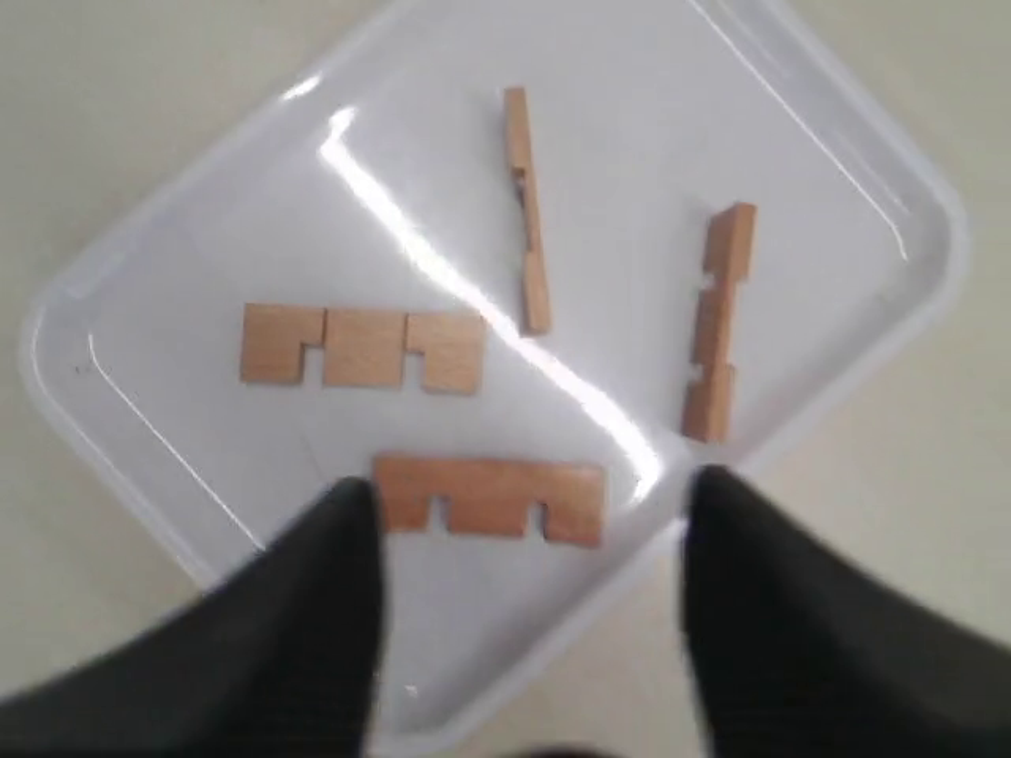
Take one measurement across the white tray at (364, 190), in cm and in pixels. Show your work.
Physical size ≈ 18.3 cm
Edges: (300, 81), (679, 505)
Apparent size = √((679 - 300)² + (505 - 81)²) = 569 px
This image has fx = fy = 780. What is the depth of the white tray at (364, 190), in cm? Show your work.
Distance from the camera = focal length × physical size / apparent size = 780 × 18.3 / 569 = 25.1 cm
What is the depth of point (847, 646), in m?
0.068
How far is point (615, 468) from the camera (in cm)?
25.6
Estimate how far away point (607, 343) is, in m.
0.257
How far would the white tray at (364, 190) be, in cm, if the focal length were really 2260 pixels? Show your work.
Distance from the camera = focal length × physical size / apparent size = 2260 × 18.3 / 569 = 72.7 cm
